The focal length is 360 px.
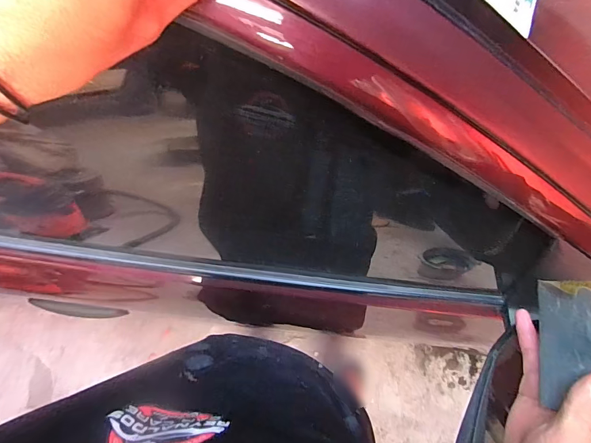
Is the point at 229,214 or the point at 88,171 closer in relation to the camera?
the point at 229,214

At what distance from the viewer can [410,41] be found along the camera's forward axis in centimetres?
23.2

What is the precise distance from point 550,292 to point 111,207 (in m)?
1.922

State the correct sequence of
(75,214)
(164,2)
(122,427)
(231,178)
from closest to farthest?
1. (164,2)
2. (122,427)
3. (231,178)
4. (75,214)

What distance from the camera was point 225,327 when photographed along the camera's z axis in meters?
1.360

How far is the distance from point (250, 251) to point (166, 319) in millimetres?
843

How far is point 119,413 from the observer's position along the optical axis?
27.9 cm

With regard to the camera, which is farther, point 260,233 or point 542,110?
point 260,233

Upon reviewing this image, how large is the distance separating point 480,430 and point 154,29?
51.4 cm

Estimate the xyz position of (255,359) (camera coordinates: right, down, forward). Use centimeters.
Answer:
(-4.9, 17.4, 46.2)

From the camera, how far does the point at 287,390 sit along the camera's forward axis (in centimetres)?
40.9

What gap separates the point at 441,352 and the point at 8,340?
162.2cm

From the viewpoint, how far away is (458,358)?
1237mm

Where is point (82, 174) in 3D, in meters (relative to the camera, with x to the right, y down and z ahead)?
(-1.071, -0.237, 1.951)

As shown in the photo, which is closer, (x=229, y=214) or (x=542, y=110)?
(x=542, y=110)

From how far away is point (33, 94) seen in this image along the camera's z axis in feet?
0.540

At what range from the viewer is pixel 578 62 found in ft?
3.439

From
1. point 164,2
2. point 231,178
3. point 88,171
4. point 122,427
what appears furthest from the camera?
point 88,171

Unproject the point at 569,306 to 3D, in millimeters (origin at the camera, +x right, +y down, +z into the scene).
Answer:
(233, 72, 285)

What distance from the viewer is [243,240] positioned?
744 mm

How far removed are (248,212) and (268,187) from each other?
65mm

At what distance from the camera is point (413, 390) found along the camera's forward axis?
126.1cm

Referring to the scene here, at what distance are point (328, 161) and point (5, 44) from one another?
1.988 ft
